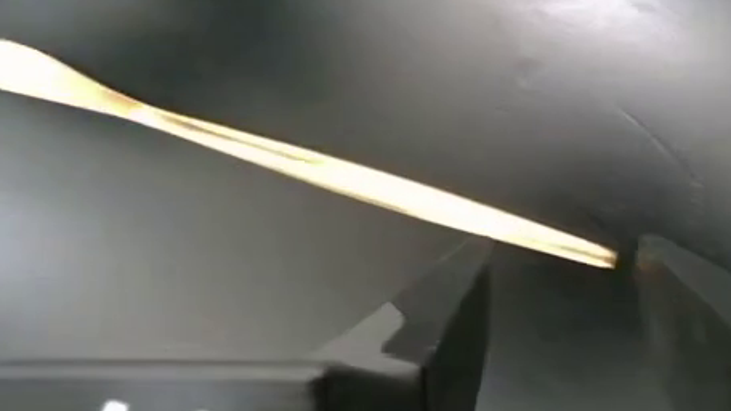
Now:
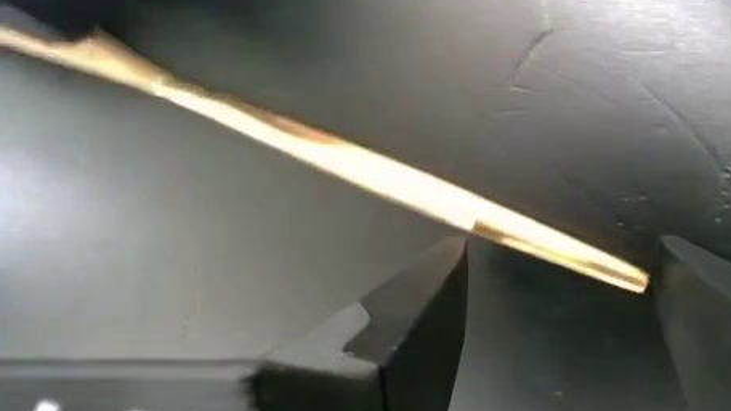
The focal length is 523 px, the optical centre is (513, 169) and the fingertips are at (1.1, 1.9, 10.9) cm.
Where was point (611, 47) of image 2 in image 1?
[589, 74]
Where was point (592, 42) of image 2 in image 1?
[571, 70]
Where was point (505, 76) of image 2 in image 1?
[491, 99]
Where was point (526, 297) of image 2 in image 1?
[520, 289]
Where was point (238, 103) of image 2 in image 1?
[224, 129]
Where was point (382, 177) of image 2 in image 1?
[379, 189]
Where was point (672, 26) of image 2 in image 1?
[642, 55]
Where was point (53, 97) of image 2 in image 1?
[44, 130]
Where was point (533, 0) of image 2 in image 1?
[518, 34]
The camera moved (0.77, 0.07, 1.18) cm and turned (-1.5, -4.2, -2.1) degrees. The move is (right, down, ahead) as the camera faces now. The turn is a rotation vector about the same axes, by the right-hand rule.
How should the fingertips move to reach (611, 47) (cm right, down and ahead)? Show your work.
In image 1: (589, 74)
Lens distortion: small
With the camera's turn undone = (589, 74) rotated by (1.5, 4.2, 2.1) degrees = (633, 62)
Shift in x = 633 - 611 = 22 px
Pixels from centre = 633 - 513 = 120 px
Depth = (focal length × move right - pixels from centre × move ahead) / shift = (523 × 0.77 - 120 × 1.18) / 22 = (402.71 - 141.6) / 22 = 261.11 / 22 = 11.9 cm
Right of the camera = (x - centre x) × depth / focal length = (611 - 513) × 11.9 / 523 = 2.2 cm
Down from the camera = (y - centre y) × depth / focal length = (47 - 169) × 11.9 / 523 = -2.8 cm
Offset = (right, down, depth) - fingertips = (2.2, -2.8, 11.9) - (1.1, 1.9, 10.9) = (1.1, -4.7, 1.0) cm
Between the fingers? no
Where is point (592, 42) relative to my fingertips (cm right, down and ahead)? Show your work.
In image 1: (571, 70)
Lens distortion: small
With the camera's turn undone = (571, 70) rotated by (1.5, 4.2, 2.1) degrees = (615, 57)
Shift in x = 615 - 592 = 23 px
Pixels from centre = 615 - 513 = 102 px
Depth = (focal length × move right - pixels from centre × move ahead) / shift = (523 × 0.77 - 102 × 1.18) / 23 = (402.71 - 120.36) / 23 = 282.35 / 23 = 12.3 cm
Right of the camera = (x - centre x) × depth / focal length = (592 - 513) × 12.3 / 523 = 1.9 cm
Down from the camera = (y - centre y) × depth / focal length = (42 - 169) × 12.3 / 523 = -3.0 cm
Offset = (right, down, depth) - fingertips = (1.9, -3.0, 12.3) - (1.1, 1.9, 10.9) = (0.8, -4.9, 1.4) cm
Between the fingers? no
